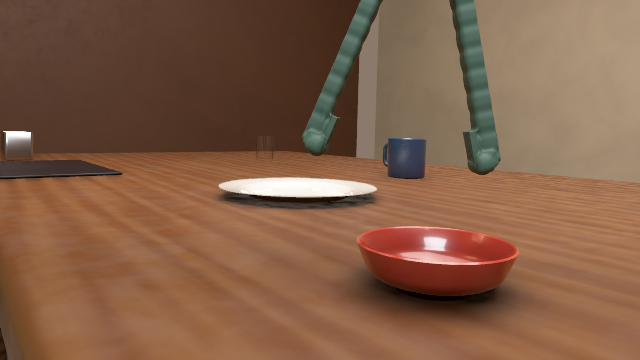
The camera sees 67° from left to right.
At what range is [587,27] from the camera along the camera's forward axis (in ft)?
8.770

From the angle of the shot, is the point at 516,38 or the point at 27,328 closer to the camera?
the point at 27,328

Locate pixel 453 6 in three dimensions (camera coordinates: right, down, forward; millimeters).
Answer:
(126, -164, 459)

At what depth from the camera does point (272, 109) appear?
341.6 cm

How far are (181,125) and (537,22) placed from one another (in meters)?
2.248

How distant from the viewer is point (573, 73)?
108.02 inches

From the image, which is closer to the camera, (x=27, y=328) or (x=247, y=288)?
(x=27, y=328)

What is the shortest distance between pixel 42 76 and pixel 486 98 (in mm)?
2684

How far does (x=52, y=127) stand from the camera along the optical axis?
259.8 cm

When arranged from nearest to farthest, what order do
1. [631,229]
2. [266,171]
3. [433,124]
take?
[631,229] < [266,171] < [433,124]

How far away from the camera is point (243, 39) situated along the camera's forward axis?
322.8 cm

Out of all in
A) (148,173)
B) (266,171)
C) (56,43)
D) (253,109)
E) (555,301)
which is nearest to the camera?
(555,301)

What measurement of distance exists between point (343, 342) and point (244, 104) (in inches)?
122.38

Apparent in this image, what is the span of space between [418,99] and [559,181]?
8.128 ft

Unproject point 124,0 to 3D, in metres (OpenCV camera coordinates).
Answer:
(-1.110, -1.019, 2.755)

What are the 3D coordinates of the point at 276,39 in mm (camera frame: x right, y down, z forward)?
(-303, -979, 3381)

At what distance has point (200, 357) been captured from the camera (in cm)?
25.3

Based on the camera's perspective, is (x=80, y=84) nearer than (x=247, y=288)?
No

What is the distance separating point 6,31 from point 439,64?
2648mm

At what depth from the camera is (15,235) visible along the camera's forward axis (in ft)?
1.695

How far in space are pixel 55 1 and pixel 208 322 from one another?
280.5 centimetres

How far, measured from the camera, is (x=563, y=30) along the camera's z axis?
9.111ft

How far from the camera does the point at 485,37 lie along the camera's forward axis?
125.10 inches
